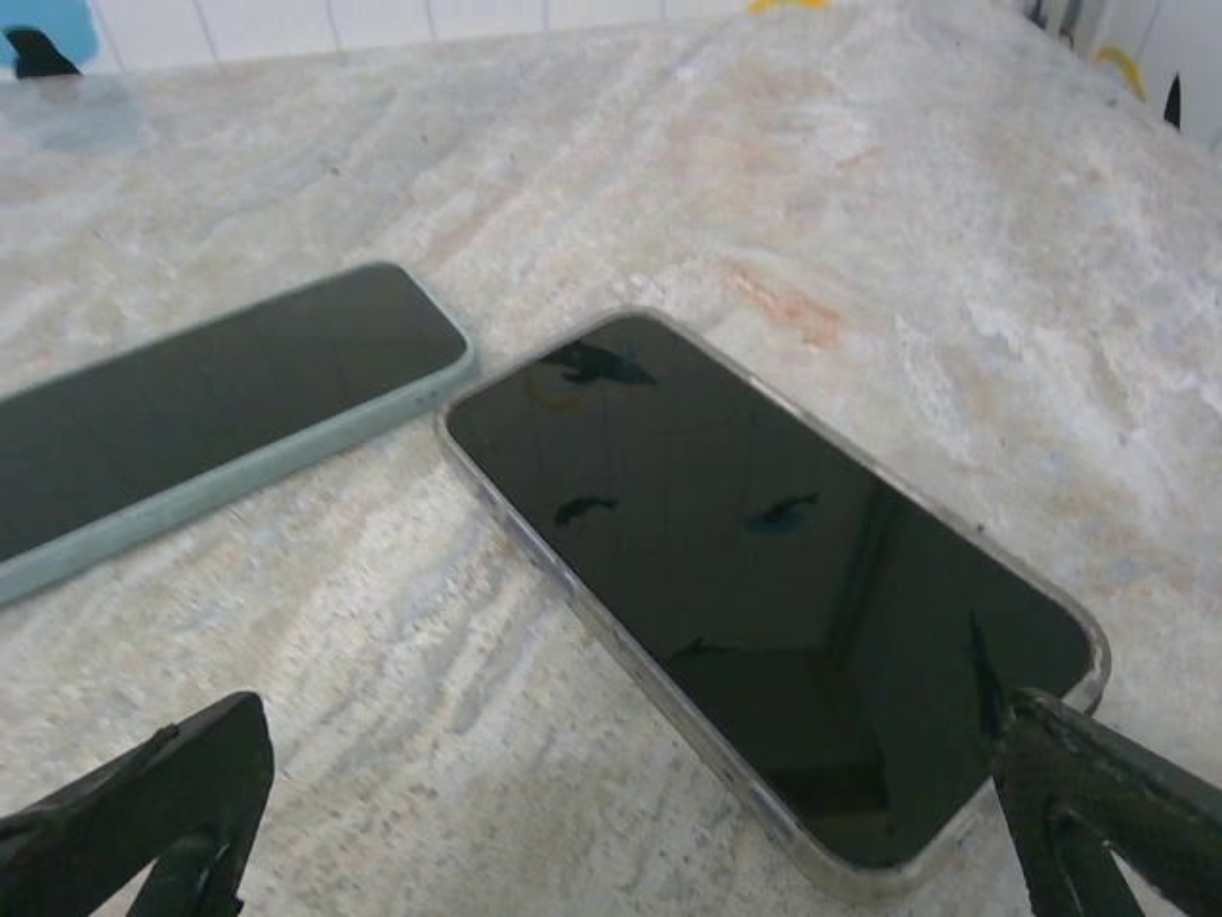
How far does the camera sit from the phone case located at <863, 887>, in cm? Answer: Its depth is about 11.9 cm.
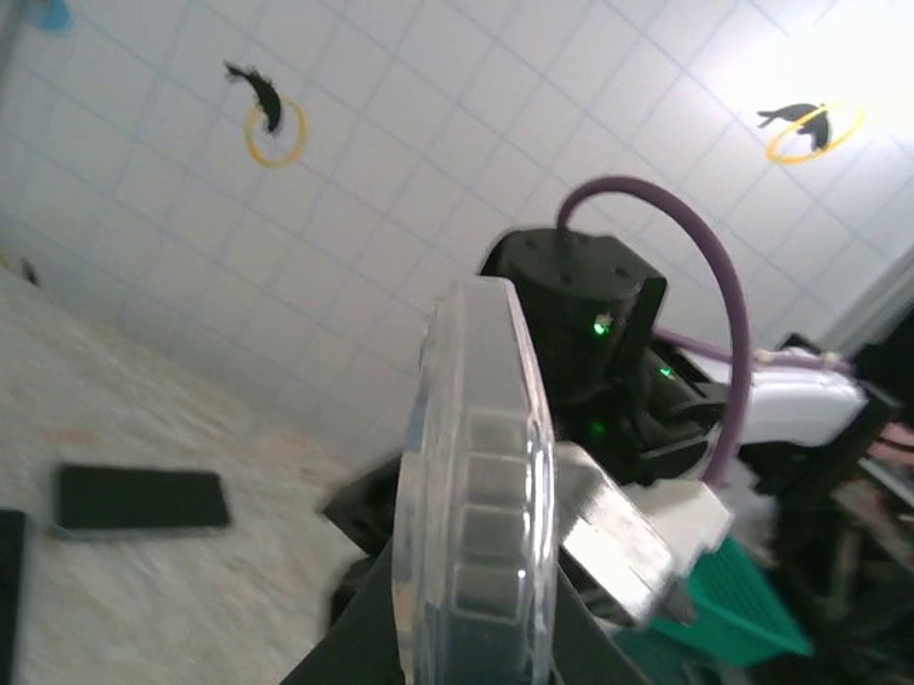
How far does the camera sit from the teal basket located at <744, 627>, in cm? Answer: Its depth is about 79.2 cm.
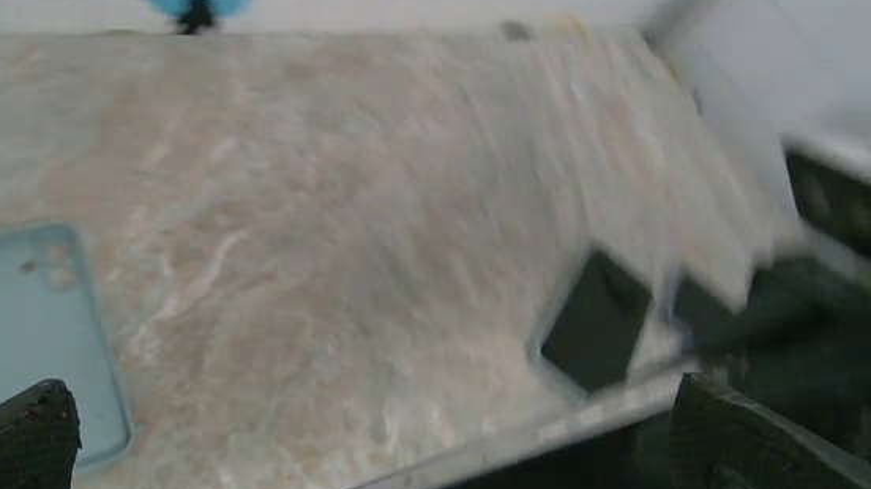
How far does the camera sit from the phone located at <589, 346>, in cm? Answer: Its depth is about 47.0 cm.
